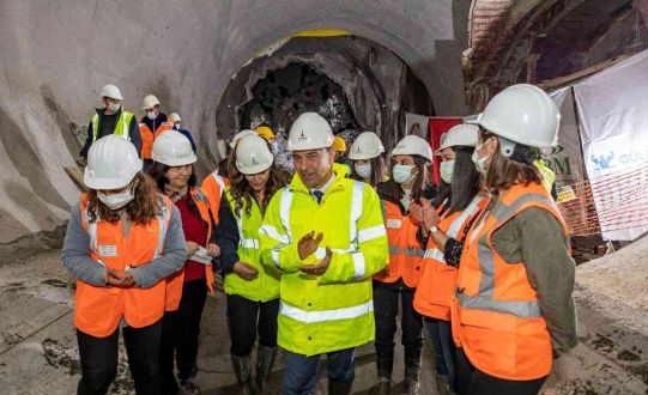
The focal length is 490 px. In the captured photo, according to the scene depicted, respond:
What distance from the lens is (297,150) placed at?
240cm

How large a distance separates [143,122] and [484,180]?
548 centimetres

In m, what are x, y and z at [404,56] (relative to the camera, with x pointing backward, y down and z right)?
(-9.06, -2.57, 1.46)

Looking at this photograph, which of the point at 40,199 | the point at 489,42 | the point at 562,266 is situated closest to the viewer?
the point at 562,266

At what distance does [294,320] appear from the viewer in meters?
2.32

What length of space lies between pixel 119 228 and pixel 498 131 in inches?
65.3

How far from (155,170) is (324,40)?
7.95 metres

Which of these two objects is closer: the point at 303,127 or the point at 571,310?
the point at 571,310

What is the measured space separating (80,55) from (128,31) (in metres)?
0.70

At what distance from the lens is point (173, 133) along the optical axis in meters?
2.95

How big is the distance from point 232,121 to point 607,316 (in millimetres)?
8207

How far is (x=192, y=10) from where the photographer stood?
6387mm

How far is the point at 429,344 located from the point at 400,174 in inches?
62.8

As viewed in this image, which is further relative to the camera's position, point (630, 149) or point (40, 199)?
point (630, 149)

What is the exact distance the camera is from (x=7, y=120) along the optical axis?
4517 millimetres

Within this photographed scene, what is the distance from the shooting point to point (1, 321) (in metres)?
3.07

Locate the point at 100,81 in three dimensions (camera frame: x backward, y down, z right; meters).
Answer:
(-5.72, -1.36, -2.64)

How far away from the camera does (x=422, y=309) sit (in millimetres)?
2642

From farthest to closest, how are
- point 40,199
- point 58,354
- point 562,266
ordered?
point 40,199, point 58,354, point 562,266

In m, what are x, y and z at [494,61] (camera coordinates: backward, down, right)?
(-7.82, -2.13, 2.66)

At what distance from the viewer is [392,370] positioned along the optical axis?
360 cm

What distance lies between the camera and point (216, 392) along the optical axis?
131 inches

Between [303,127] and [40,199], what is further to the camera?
[40,199]
